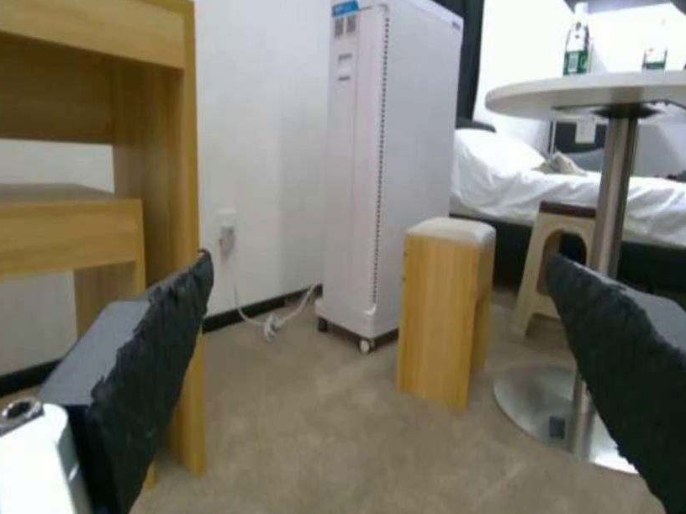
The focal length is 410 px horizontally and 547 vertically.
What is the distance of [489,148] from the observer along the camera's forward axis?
2546 mm

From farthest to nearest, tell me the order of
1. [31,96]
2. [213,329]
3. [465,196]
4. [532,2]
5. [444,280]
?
[532,2] > [465,196] > [213,329] > [444,280] > [31,96]

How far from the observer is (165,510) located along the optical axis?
86.2cm

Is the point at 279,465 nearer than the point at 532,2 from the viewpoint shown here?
Yes

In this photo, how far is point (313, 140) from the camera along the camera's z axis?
6.817 feet

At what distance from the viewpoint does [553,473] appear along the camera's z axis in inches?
40.83

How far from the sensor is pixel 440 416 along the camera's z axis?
1.253m

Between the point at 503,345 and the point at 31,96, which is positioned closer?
the point at 31,96

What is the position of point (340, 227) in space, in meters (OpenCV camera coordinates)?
(-0.011, -0.089, 1.640)

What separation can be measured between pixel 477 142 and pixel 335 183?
1.350 meters

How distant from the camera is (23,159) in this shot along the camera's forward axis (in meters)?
1.223

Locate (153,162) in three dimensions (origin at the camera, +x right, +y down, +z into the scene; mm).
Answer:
(-425, -159, 922)

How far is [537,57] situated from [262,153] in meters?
2.975

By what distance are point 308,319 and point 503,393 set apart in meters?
0.925

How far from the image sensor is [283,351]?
63.24 inches

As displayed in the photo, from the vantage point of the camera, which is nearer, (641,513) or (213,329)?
(641,513)

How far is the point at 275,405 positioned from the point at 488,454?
62.9cm

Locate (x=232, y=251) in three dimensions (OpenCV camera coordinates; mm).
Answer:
(-488, -18, 1807)

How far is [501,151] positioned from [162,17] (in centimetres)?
217.3

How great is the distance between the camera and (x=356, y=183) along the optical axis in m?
1.556

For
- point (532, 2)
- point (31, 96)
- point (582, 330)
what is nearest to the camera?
point (582, 330)

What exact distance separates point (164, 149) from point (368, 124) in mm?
788

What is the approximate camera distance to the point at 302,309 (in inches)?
80.86
